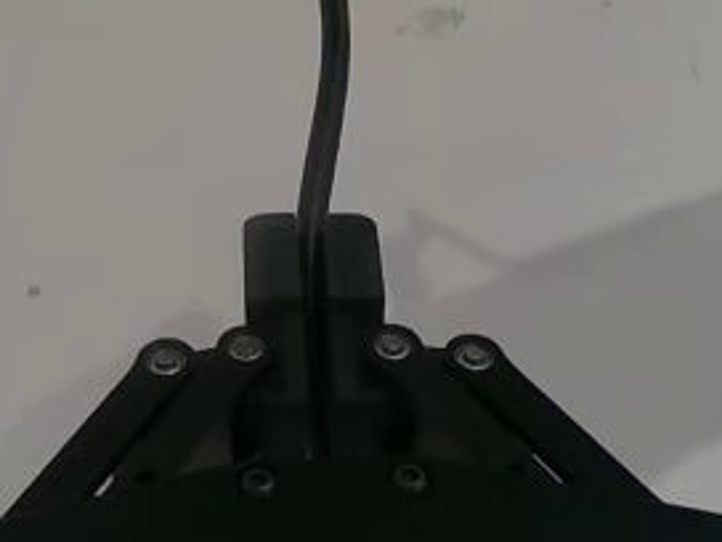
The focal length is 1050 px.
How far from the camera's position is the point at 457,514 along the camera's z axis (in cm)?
11.4

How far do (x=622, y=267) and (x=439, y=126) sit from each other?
89 millimetres

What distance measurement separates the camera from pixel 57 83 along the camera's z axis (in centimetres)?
46.5

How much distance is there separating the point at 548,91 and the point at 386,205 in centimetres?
7.1

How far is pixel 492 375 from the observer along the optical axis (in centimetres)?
14.9

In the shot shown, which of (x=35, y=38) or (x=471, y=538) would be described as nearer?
(x=471, y=538)

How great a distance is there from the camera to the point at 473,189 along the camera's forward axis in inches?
13.93

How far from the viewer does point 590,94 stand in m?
0.365

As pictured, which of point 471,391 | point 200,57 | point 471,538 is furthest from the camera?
point 200,57

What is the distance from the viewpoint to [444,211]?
0.353 metres

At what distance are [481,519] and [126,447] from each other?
0.048 m

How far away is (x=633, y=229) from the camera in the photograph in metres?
0.328

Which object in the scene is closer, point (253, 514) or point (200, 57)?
point (253, 514)

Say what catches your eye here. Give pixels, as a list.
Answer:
- data cable (333, 35)

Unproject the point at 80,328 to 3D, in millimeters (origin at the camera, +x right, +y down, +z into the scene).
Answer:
(-100, 20, 368)

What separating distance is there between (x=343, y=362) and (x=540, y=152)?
220mm

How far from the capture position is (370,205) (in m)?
0.363

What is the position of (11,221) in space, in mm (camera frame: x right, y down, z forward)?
(-142, -20, 415)
